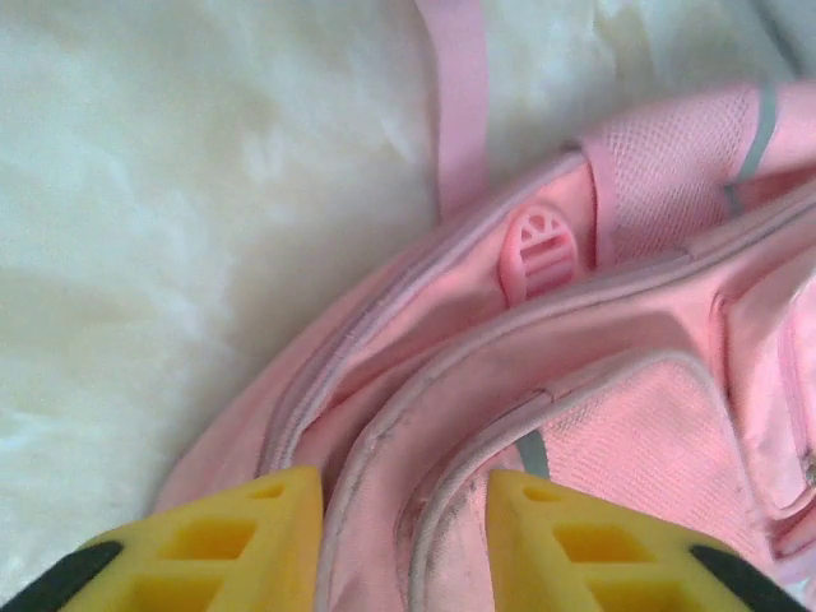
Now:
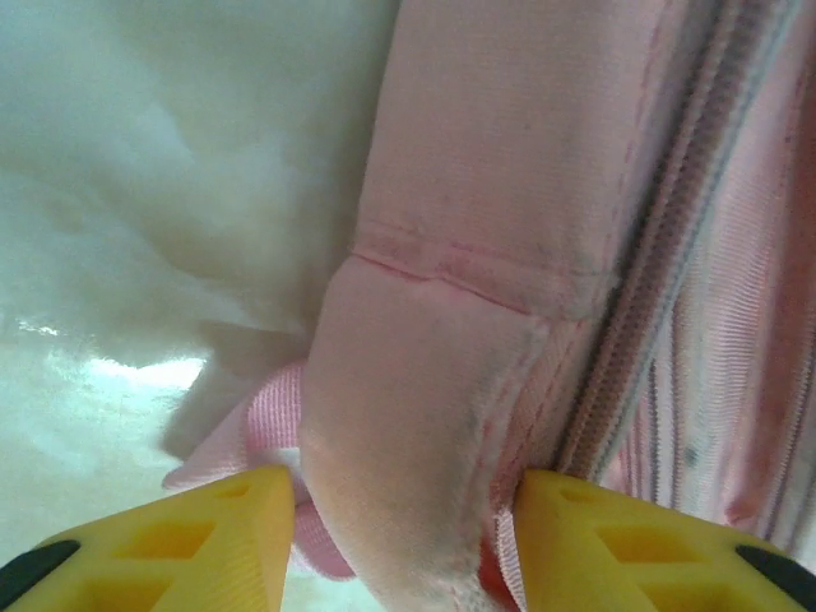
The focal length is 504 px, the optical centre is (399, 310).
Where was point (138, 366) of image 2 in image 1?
out of view
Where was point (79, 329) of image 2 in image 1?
out of view
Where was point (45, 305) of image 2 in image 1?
out of view
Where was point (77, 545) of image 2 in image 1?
on the gripper
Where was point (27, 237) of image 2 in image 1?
out of view
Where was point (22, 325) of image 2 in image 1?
out of view
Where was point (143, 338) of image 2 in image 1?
out of view
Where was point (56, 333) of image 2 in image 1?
out of view
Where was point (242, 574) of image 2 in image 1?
on the gripper
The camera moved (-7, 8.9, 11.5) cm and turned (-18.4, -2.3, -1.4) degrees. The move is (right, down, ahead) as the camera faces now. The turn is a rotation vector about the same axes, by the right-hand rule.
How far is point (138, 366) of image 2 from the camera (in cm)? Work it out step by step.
Match in image 1: out of view, so can't triangulate
Estimated depth ≈ 10.5 cm
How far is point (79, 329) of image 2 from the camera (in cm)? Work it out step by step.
Match in image 1: out of view, so can't triangulate
Estimated depth ≈ 9.7 cm
